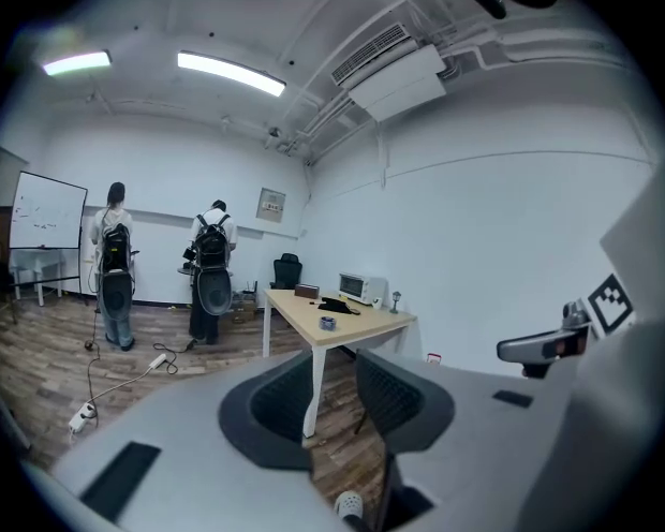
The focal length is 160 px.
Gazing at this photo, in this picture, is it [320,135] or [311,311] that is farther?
[320,135]

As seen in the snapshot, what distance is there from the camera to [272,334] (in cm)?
207.9

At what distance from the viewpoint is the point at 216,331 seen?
61.30 inches

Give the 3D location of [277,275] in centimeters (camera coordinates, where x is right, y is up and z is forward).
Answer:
(-96.0, -15.8, 272.4)

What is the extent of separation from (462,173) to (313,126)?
86.03 inches

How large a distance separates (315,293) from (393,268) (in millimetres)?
770

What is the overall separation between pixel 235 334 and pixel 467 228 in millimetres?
2696

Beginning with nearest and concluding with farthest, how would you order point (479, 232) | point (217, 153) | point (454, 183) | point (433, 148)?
point (479, 232)
point (454, 183)
point (433, 148)
point (217, 153)

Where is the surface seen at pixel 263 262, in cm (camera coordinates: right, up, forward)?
(-122.7, 6.9, 274.0)

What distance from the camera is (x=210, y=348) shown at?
4.559 ft

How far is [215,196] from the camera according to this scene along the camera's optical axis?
213.0 centimetres

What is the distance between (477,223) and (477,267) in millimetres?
328

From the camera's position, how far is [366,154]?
1.939 meters

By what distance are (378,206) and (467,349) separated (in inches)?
62.67

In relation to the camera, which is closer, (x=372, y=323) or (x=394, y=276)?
(x=372, y=323)

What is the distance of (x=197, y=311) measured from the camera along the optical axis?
56.99 inches

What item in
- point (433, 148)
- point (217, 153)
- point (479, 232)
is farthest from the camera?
point (217, 153)

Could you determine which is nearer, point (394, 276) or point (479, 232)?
point (479, 232)

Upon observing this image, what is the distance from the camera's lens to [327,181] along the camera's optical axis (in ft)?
8.536

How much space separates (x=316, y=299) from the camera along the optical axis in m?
1.404

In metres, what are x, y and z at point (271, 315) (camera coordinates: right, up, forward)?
(-1.089, -0.897, 2.734)

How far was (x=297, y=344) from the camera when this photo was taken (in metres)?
1.925

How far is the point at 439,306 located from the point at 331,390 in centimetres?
115.3
